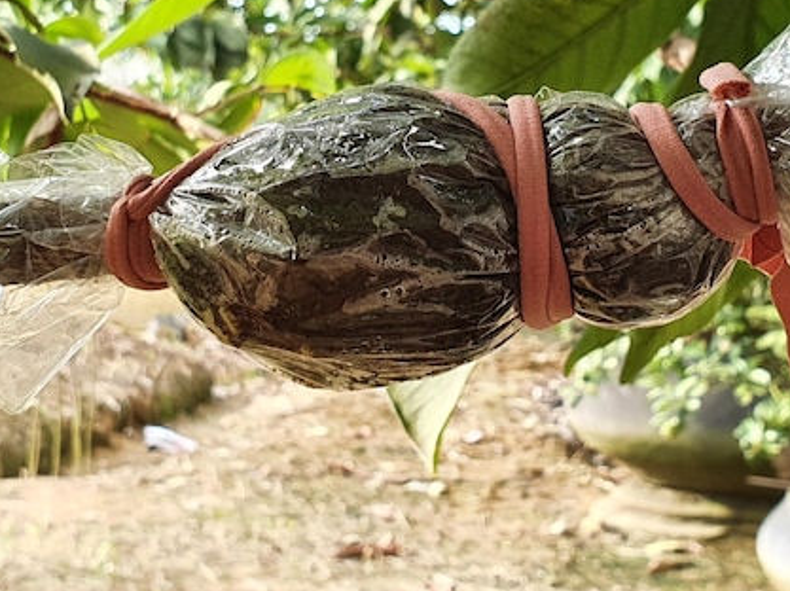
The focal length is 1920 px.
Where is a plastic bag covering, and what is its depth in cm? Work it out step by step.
Position in the image: (417, 233)
Edge pixels: (161, 250), (718, 239)
Size in the image = sqrt((718 - 161)**2 + (250 - 239)**2) = 557 px
Actual size ~ 10.6 cm
Depth = focal length * actual size / size in the image = 1920 * 10.6 / 557 = 36.5 cm
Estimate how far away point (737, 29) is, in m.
0.55
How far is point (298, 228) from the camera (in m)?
0.36
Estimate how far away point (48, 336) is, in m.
0.43
